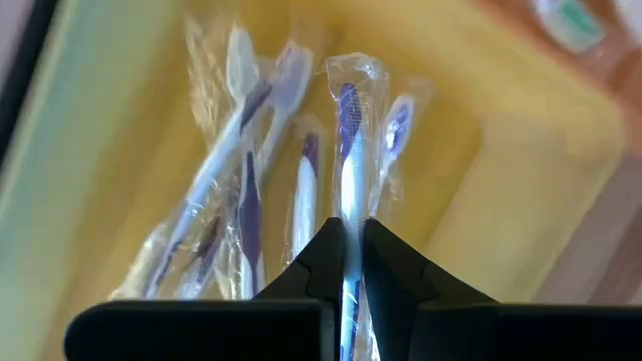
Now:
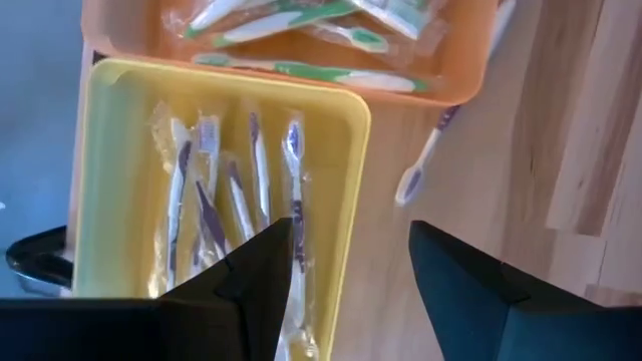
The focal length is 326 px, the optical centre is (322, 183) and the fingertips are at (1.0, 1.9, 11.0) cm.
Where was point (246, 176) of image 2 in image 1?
[326, 161]
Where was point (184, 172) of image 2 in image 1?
[241, 131]
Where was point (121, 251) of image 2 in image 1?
[65, 243]
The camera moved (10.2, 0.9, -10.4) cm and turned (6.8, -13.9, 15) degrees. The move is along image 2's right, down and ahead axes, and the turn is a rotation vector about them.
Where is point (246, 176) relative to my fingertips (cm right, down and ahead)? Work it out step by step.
In image 1: (326, 161)
Lens distortion: small
Without the rotation = (326, 161) rotated by (-6.8, 13.9, -15) degrees = (405, 189)
Parallax in x = 405 - 246 = 159 px
Pixels from centre = 405 - 322 = 83 px
Depth = (focal length * move right - pixels from centre * move ahead) / parallax = (326 * 10.2 - 83 * (-10.4)) / 159 = (3325.2 - (-863.2)) / 159 = 4188.4 / 159 = 26.3 cm
Right of the camera = (x - centre x) * depth / focal length = (246 - 322) * 26.3 / 326 = -6.1 cm
Down from the camera = (y - centre y) * depth / focal length = (176 - 183) * 26.3 / 326 = -0.6 cm
Offset = (right, down, depth) - fingertips = (-6.1, -0.6, 26.3) - (1.0, 1.9, 11.0) = (-7.1, -2.5, 15.3) cm
Between the fingers? no
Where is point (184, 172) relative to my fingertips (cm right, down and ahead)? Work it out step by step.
In image 1: (241, 131)
Lens distortion: small
Without the rotation = (241, 131) rotated by (-6.8, 13.9, -15) degrees = (316, 183)
Parallax in x = 316 - 184 = 132 px
Pixels from centre = 316 - 322 = -6 px
Depth = (focal length * move right - pixels from centre * move ahead) / parallax = (326 * 10.2 - (-6) * (-10.4)) / 132 = (3325.2 - 62.4) / 132 = 3262.8 / 132 = 24.7 cm
Right of the camera = (x - centre x) * depth / focal length = (184 - 322) * 24.7 / 326 = -10.5 cm
Down from the camera = (y - centre y) * depth / focal length = (172 - 183) * 24.7 / 326 = -0.8 cm
Offset = (right, down, depth) - fingertips = (-10.5, -0.8, 24.7) - (1.0, 1.9, 11.0) = (-11.5, -2.7, 13.7) cm
Between the fingers? no
